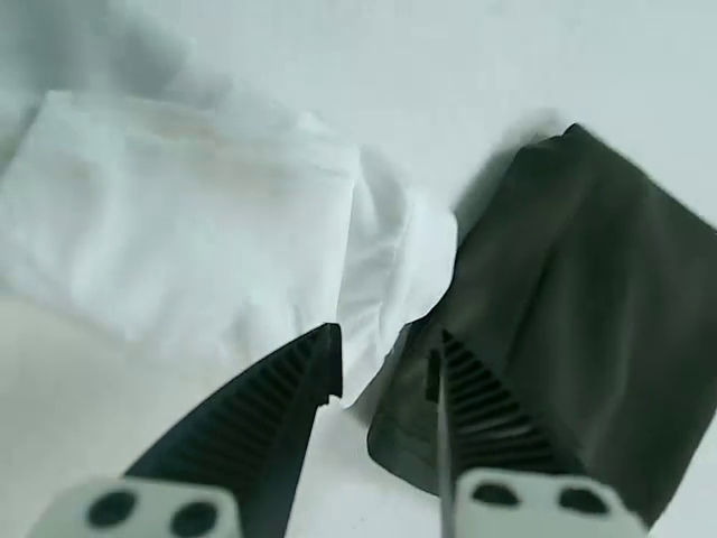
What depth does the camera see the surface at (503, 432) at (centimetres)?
9.1 cm
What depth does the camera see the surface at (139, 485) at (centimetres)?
7.5 cm
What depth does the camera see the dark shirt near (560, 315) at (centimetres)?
21.5 cm
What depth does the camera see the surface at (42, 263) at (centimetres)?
18.2 cm
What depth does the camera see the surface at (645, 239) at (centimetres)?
22.3 cm
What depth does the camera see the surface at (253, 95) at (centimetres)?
19.9 cm
